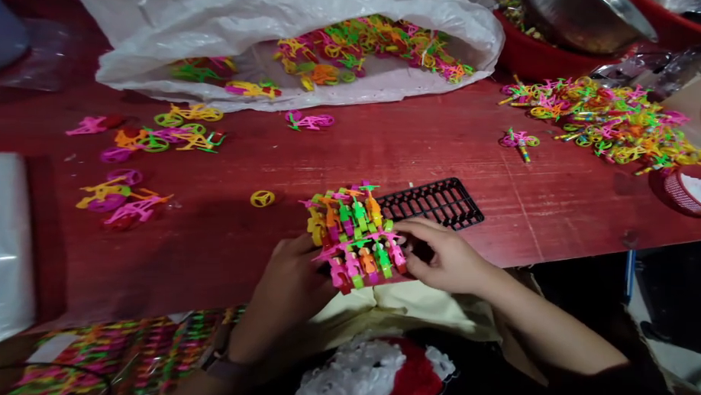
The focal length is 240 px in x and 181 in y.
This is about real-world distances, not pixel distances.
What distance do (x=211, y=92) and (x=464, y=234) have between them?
1.641ft

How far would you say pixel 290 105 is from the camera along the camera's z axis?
0.456 m

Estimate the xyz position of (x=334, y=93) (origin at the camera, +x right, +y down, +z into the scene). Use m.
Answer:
(-0.032, -0.270, 0.467)

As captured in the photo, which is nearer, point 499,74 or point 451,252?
point 451,252

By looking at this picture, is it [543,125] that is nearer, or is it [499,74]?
[543,125]

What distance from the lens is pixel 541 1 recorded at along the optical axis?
10.26 inches

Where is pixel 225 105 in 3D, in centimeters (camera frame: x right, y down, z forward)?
(-20.3, -21.0, 46.3)

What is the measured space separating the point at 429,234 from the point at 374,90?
0.396 metres

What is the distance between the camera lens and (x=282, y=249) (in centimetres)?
34.1

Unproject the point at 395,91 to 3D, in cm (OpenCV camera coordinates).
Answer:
(8.7, -29.0, 45.7)

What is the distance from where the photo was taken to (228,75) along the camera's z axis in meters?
0.498

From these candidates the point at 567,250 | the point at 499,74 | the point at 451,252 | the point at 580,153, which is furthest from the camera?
the point at 499,74

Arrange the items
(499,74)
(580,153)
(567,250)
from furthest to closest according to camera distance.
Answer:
(499,74), (580,153), (567,250)

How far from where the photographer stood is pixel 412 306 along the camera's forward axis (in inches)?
15.67

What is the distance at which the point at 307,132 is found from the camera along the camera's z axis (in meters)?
0.438

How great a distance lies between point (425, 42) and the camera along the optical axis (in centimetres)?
42.9

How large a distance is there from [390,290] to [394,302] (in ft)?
0.088

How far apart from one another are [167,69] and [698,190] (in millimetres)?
1055

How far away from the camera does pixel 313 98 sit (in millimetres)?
450

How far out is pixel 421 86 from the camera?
458 millimetres

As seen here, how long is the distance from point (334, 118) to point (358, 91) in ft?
0.347

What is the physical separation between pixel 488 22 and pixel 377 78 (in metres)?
0.258

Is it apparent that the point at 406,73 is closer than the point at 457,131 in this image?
No
